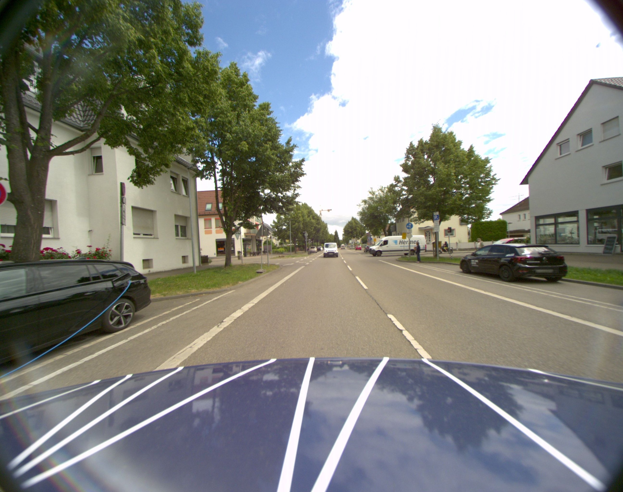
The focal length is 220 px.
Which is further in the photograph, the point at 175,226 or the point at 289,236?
the point at 289,236

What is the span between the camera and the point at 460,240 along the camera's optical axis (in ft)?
108

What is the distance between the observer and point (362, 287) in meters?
8.63

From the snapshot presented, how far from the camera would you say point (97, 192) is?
36.3 ft

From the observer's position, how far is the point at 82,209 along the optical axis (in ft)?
36.0

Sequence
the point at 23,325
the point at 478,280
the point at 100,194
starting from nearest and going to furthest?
the point at 23,325 → the point at 478,280 → the point at 100,194

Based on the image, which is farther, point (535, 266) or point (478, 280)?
point (478, 280)

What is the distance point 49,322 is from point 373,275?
1117 centimetres

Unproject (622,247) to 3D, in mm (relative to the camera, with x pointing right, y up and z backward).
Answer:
(18753, 74, -13256)

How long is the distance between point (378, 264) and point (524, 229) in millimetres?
38231

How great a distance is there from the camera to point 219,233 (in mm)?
34173

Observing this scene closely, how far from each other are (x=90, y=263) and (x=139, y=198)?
4.18 meters

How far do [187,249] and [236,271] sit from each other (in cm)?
478

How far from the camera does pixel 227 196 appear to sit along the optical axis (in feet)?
53.4

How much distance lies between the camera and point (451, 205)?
16640 mm

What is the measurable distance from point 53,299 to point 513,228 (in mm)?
55835

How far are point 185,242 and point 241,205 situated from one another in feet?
16.8

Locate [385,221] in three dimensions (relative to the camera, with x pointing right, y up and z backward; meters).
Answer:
(12.32, 4.50, -36.95)

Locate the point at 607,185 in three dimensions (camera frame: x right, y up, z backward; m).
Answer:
(18.44, 3.96, -13.71)

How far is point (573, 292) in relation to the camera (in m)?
6.90

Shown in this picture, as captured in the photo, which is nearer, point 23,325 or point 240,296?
point 23,325

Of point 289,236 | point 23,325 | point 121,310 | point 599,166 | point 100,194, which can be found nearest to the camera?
point 23,325

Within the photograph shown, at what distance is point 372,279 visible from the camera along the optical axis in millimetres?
10606
